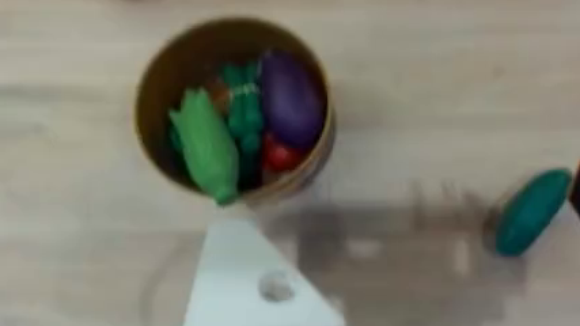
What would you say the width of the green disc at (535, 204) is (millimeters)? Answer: About 34 millimeters
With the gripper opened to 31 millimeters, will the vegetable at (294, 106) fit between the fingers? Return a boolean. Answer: False
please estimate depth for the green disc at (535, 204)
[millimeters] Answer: About 409 millimeters
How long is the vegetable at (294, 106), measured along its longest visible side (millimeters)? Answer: About 79 millimeters
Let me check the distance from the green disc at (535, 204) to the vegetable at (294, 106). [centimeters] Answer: About 21.4 centimeters
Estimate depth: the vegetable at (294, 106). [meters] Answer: About 0.368 meters
